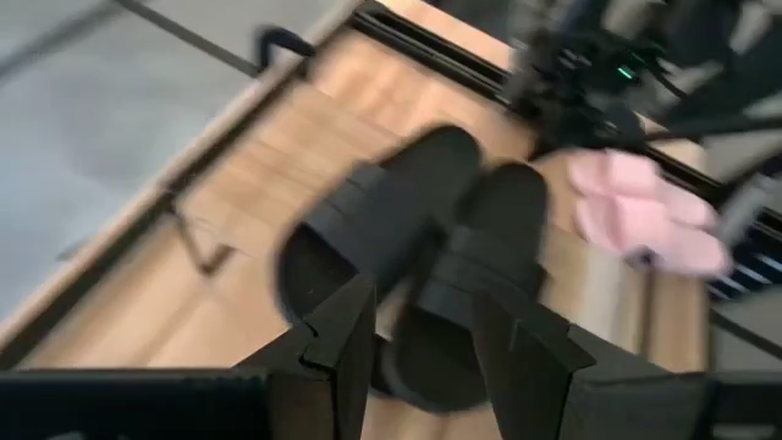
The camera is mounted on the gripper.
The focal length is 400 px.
Q: Using screen coordinates where y increases downward, is the dy needed to move a cursor from the textured footbed located at <433, 377> to the black slide located at <486, 257> negative or positive?
A: negative
Q: If motion from the protruding pink slide located at <609, 171>'s position to the textured footbed located at <433, 377>'s position continued one more equal step, would it end up to the right or left of the textured footbed located at <433, 377>?
A: left
Q: Suppose someone mistakenly exchanged the positions of the strap located at <370, 218> and the protruding pink slide located at <609, 171>. Would the strap located at <370, 218> end up on the left or right of the protruding pink slide located at <609, 171> from this camera's view?
A: right
Q: Suppose the protruding pink slide located at <609, 171> and the textured footbed located at <433, 377> were aligned directly in front of the lens, one behind the other. Which would hide the other, the textured footbed located at <433, 377> or the protruding pink slide located at <609, 171>?
A: the textured footbed
Q: Turn the image upside down: which of the black slide located at <486, 257> or the protruding pink slide located at <609, 171> would now appear higher?
A: the black slide
